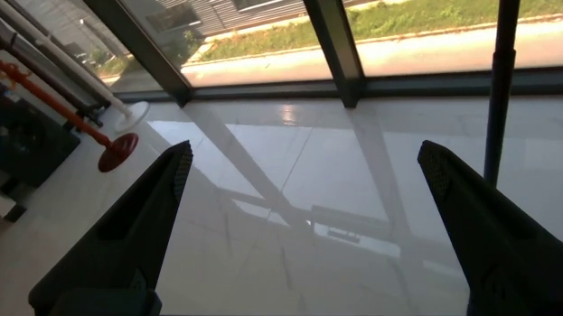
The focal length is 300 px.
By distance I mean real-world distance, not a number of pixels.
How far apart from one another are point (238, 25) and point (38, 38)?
117.9 cm

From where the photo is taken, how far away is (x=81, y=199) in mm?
1756

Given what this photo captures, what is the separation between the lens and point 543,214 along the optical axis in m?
0.757

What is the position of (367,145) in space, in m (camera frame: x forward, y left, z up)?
(1.095, -0.317, 0.046)

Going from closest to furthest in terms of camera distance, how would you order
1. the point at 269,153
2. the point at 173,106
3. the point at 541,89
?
the point at 541,89 → the point at 269,153 → the point at 173,106

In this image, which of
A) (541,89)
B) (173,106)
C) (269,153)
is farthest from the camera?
(173,106)

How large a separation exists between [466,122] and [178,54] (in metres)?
1.564

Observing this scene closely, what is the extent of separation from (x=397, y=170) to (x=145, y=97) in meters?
1.875

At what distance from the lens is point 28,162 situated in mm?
2047

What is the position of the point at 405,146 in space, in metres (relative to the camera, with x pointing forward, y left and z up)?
(1.027, -0.429, 0.040)

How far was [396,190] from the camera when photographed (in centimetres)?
95.5

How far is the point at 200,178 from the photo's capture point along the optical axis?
4.510ft

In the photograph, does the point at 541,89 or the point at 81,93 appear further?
the point at 81,93

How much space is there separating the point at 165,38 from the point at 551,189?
1.842m

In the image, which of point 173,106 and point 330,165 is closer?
point 330,165

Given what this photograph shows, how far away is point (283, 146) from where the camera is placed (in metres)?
1.272

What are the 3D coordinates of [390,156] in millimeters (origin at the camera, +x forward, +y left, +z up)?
(1029, -380, 5)

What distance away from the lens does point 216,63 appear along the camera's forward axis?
1703 mm

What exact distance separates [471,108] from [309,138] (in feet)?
1.910

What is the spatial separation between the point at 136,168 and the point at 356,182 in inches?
50.34

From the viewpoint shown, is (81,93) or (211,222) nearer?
(211,222)

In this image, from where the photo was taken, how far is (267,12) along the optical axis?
1.270m

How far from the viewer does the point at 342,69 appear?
3.568 ft
